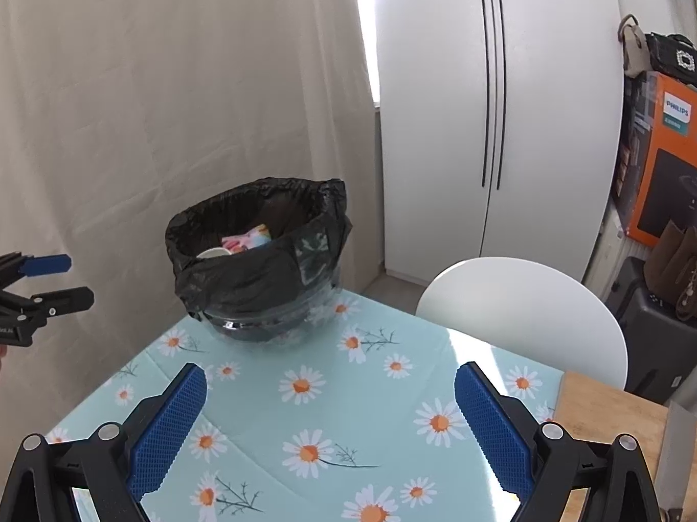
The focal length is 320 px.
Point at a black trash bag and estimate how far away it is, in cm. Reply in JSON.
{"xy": [246, 278], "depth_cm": 33.5}
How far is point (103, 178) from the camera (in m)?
0.49
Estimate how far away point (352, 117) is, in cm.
107.7
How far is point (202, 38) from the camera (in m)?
0.54
